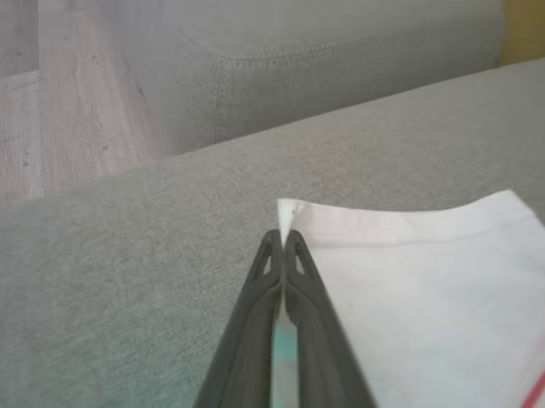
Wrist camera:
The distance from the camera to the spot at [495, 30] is 43.2 cm.
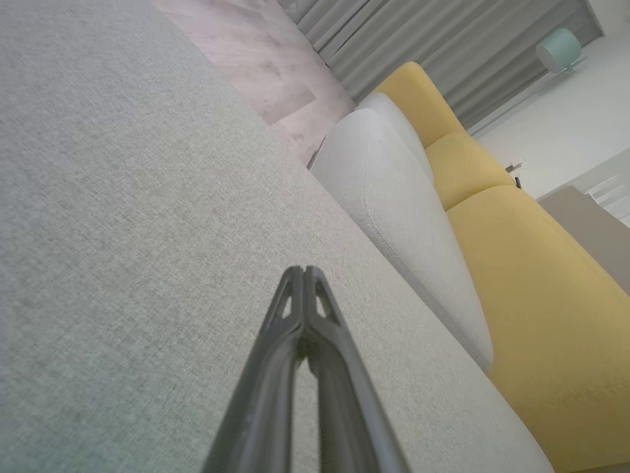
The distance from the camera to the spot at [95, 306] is 12.1 cm.
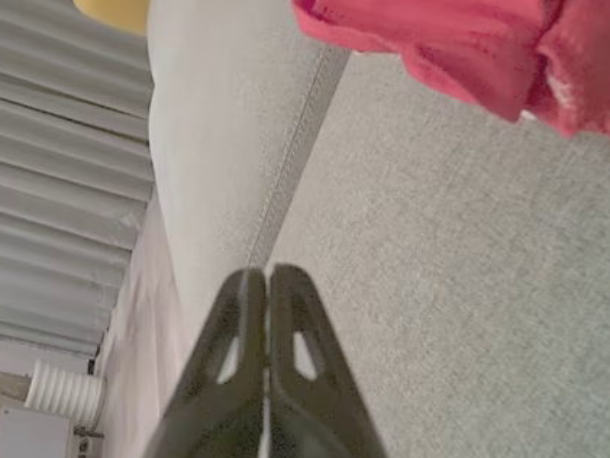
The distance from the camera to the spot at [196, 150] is 82.7 cm.
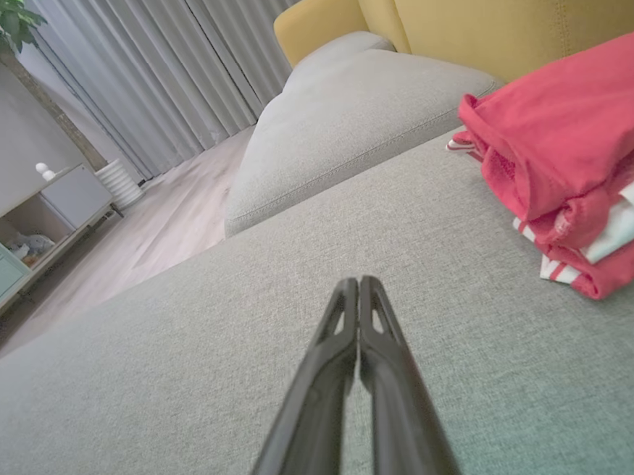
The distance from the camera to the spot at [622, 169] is 14.7 cm.
